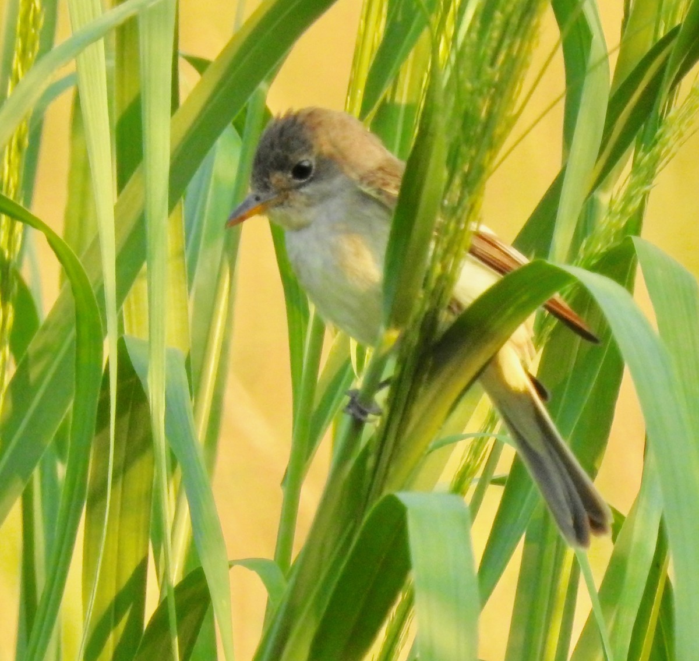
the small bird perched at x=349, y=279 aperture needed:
4.8 centimetres
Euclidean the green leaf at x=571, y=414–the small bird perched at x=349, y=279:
8.5 centimetres
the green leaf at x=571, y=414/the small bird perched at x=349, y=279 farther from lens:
The small bird perched
